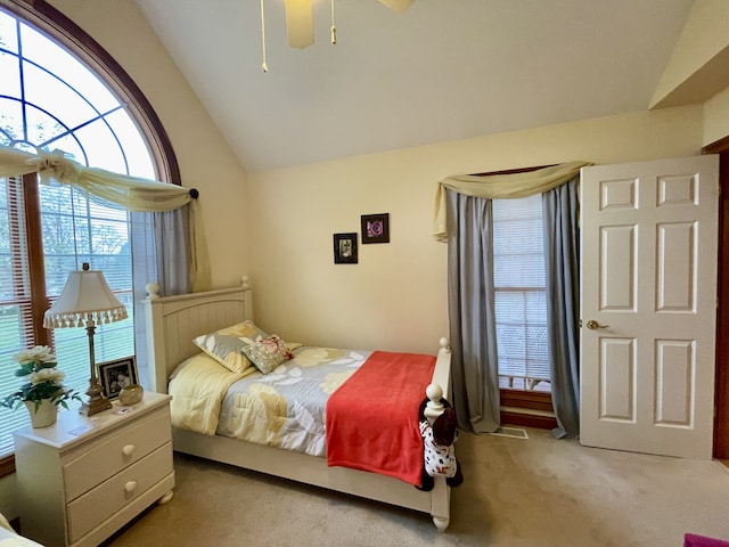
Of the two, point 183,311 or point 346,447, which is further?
point 183,311

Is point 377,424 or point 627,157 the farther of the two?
point 627,157

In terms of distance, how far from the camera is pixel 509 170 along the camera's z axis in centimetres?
264

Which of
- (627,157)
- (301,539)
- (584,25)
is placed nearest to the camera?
(301,539)

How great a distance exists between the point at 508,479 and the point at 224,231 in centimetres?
313

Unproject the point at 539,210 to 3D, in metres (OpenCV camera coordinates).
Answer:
(1.42, -0.51, 2.60)

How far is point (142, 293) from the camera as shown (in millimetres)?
2404

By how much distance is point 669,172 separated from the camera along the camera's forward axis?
7.14ft

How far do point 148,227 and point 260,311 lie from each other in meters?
1.43

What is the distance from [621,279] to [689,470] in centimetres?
129

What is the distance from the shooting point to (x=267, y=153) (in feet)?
10.7

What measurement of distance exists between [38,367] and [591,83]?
3800mm

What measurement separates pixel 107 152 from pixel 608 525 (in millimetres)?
3902

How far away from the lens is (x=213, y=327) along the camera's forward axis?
2.85 meters

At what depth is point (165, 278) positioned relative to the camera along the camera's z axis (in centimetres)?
255

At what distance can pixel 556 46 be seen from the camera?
210 centimetres

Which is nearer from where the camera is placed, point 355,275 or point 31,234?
point 31,234

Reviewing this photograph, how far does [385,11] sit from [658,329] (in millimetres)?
2856

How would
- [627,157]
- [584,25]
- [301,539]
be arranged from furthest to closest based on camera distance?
[627,157], [584,25], [301,539]

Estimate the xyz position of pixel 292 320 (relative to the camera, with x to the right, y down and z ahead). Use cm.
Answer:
(-77, 51, 342)

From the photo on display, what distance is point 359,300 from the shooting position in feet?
10.3

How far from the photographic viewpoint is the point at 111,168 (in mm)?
2324

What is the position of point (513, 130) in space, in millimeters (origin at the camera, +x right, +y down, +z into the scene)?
(1225, -1178, 2631)
